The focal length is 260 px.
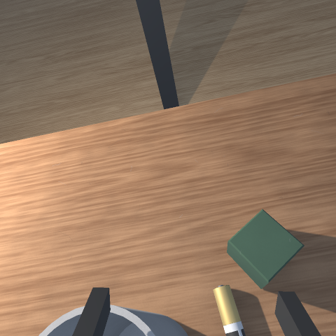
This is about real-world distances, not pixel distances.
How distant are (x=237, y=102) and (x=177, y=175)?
0.128m

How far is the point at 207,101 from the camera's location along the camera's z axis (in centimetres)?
33.2

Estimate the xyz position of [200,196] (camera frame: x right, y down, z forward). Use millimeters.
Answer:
(34, 29, 264)

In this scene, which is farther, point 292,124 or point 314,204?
point 292,124

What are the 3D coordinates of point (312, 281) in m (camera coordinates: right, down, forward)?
(0.119, 0.094, 0.207)

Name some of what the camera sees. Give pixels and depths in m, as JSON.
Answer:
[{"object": "block", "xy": [262, 247], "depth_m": 0.190}, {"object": "battery", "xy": [228, 311], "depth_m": 0.195}]

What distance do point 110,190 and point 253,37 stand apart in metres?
1.910

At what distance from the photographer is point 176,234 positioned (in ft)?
0.811

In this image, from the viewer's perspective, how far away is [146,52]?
191.4 cm

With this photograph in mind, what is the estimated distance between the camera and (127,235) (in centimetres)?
25.5

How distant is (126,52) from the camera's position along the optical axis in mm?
1962

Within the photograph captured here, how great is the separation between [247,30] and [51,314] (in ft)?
6.852

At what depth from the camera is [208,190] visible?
26.6 centimetres

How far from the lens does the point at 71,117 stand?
1683 mm

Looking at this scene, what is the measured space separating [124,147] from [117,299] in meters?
0.167

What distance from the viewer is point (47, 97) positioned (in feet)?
6.005
